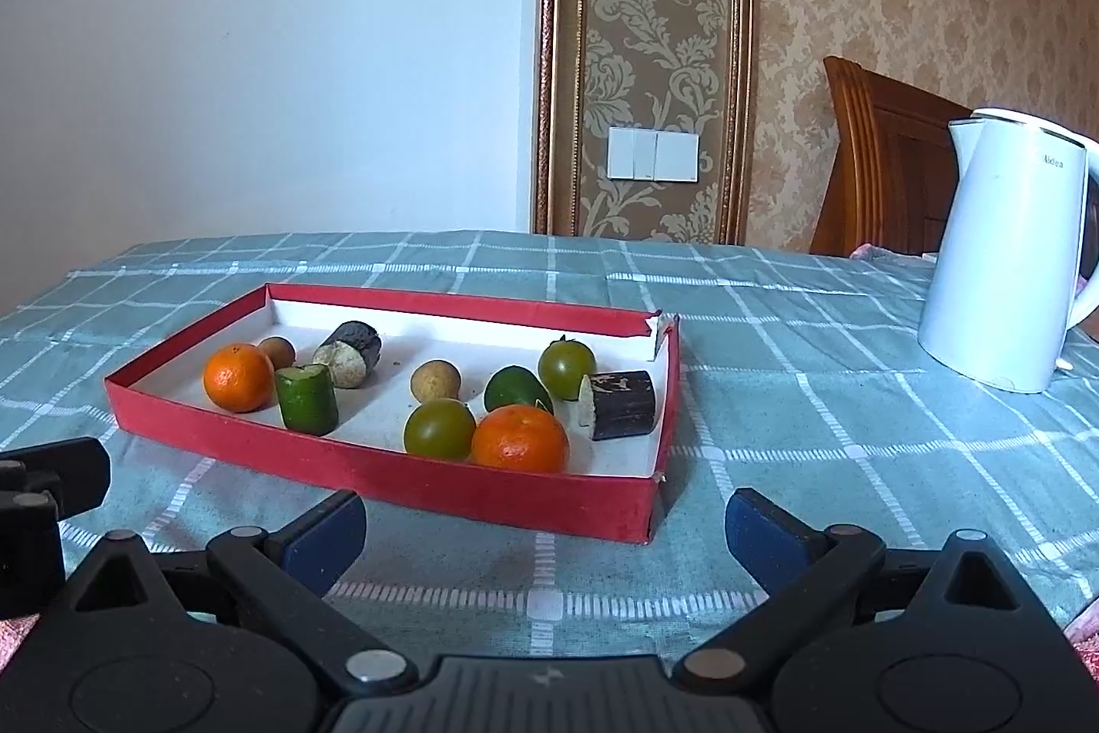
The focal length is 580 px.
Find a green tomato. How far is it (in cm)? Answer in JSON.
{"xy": [438, 430], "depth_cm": 26.3}
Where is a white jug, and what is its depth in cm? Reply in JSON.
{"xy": [1003, 305], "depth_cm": 36.5}
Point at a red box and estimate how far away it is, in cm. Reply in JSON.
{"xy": [605, 492], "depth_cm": 22.2}
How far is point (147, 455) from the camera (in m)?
0.265
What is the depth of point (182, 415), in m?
0.256
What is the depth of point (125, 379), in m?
0.286
